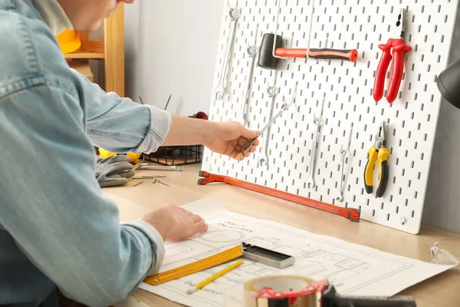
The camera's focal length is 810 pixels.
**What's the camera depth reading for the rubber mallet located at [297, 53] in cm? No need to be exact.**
About 191 centimeters

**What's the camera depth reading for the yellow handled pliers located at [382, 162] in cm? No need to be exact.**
About 177 centimeters

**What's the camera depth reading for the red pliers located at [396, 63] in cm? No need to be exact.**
About 174 centimeters

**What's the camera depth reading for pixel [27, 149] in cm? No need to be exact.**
About 123 centimeters

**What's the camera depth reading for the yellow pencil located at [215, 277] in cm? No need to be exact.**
About 144 centimeters

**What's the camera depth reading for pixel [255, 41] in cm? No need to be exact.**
About 203 centimeters

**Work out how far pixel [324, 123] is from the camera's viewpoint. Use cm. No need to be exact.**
About 188 centimeters

